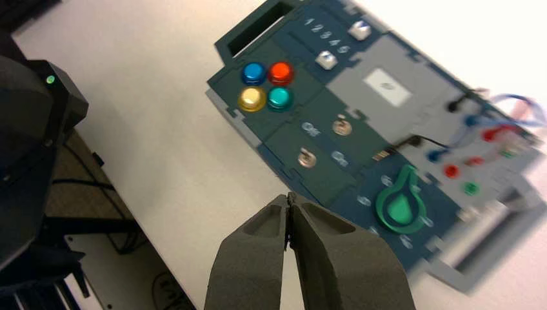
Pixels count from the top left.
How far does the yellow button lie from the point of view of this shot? approximately 12.6 in
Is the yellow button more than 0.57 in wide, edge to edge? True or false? true
